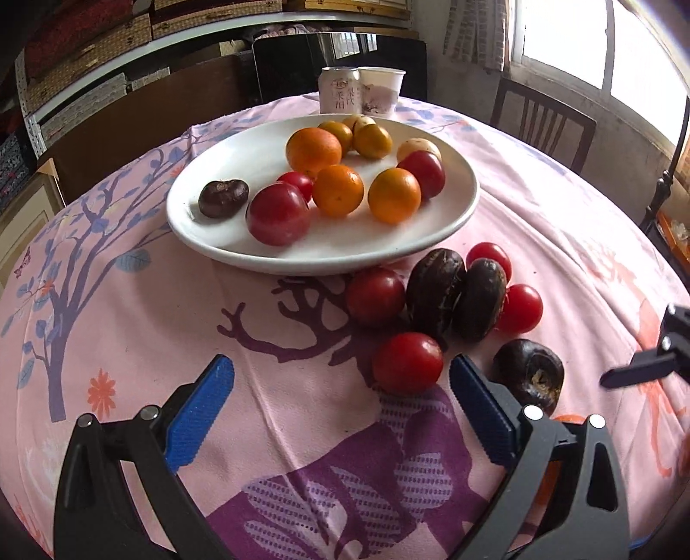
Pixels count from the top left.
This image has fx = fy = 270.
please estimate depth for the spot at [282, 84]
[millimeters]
It's about 809 millimeters away.
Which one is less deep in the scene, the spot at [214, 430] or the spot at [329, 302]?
I'd say the spot at [214, 430].
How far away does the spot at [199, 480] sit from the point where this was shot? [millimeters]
Estimated at 86 millimeters.
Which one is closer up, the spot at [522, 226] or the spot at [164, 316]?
The spot at [164, 316], it seems.
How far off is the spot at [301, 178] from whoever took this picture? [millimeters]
Roughly 181 millimeters from the viewpoint.
